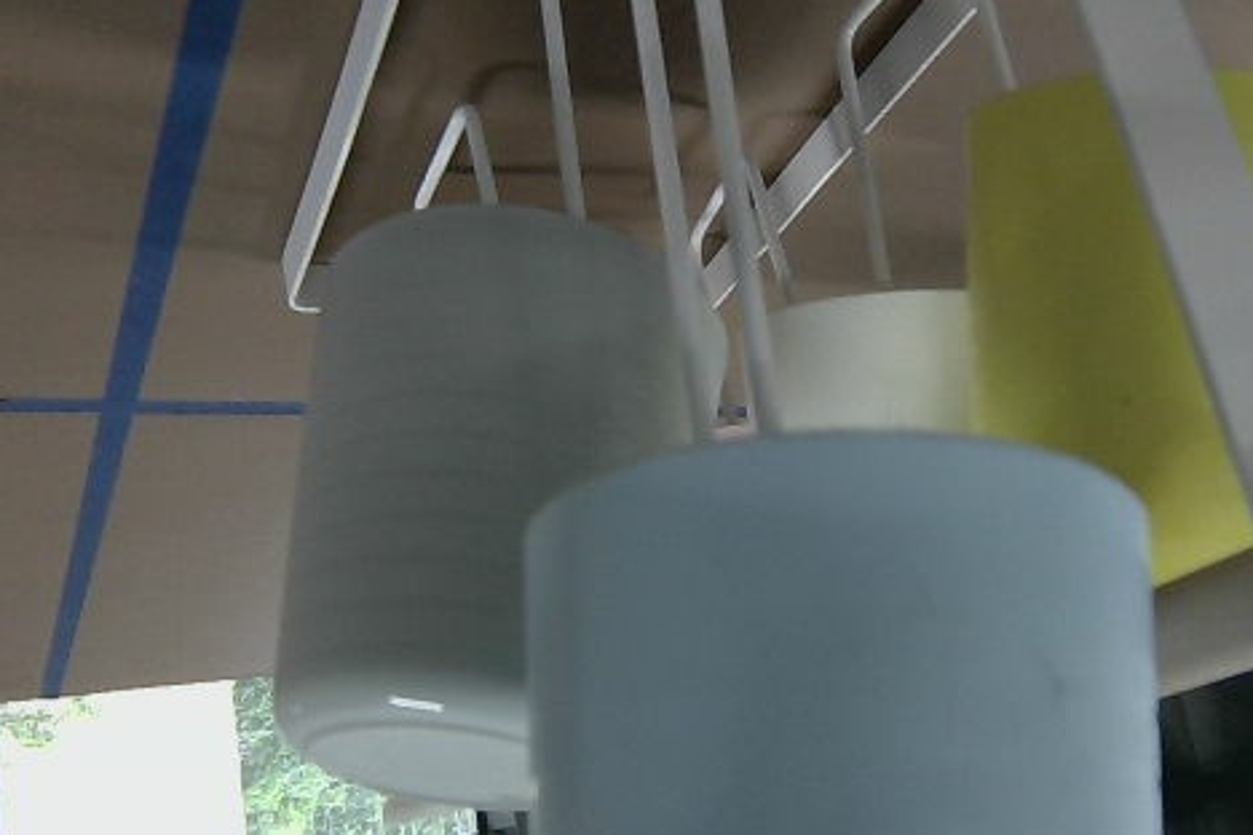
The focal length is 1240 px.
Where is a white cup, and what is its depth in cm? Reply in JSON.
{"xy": [839, 667], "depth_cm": 10.3}
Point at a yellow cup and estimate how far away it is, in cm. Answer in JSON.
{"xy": [1082, 351], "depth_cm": 19.3}
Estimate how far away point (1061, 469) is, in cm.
11.5
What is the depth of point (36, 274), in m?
0.319
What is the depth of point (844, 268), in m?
0.421
